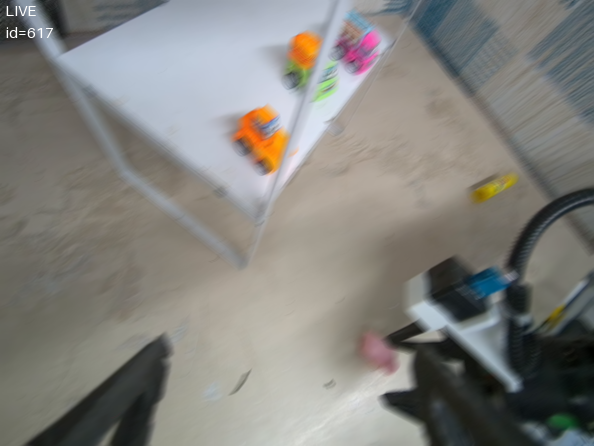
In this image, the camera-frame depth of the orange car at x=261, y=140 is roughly 18.1 cm.
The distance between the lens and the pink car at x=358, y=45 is 25.2 cm.
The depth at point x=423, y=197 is 45.8 cm.
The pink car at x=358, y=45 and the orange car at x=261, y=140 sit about 16.0 cm from each other.
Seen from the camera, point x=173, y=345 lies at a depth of 28.1 cm.
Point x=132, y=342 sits 27.1 cm from the camera.
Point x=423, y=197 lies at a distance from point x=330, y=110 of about 29.7 cm.
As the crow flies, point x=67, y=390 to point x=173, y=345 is 9.9 cm.
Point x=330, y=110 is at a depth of 24.1 cm.
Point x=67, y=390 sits 24.5 cm from the camera.
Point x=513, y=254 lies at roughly 17.8 cm from the camera.
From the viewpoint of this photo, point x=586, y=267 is 50.6 cm away.
